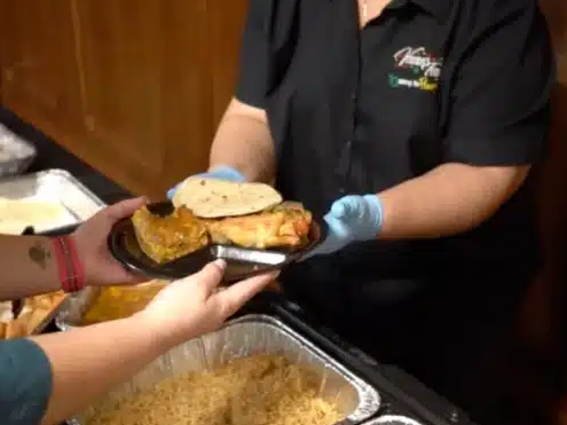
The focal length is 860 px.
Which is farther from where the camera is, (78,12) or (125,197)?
(78,12)

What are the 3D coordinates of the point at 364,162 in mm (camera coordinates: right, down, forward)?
(137, -85, 1465)

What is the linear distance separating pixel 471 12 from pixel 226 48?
1.34 m

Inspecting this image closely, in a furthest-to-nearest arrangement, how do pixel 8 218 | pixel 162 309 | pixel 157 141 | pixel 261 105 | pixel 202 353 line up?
pixel 157 141 → pixel 8 218 → pixel 261 105 → pixel 202 353 → pixel 162 309

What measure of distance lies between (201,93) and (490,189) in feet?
5.06

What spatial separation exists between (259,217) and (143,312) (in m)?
0.31

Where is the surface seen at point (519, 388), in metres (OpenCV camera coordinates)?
(0.57, 0.42, 2.08)

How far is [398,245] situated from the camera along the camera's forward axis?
149cm

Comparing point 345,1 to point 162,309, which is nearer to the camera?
point 162,309

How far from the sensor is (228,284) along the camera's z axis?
3.81ft

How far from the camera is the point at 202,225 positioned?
1228 millimetres

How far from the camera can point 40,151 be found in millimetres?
2345

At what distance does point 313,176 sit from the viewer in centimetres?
155

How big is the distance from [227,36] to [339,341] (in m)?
1.47

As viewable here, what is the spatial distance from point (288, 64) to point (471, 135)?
1.24 feet

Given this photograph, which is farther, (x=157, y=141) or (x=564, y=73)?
(x=157, y=141)

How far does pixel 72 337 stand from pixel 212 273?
0.26m

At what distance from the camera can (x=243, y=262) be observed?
3.87 ft

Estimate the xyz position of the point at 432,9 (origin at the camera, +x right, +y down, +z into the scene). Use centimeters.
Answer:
(23, -31, 135)

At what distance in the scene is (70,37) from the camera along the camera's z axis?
3416 mm

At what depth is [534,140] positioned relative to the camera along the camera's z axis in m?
1.34

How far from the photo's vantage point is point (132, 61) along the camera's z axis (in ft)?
9.98

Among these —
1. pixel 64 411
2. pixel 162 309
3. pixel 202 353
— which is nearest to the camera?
pixel 64 411
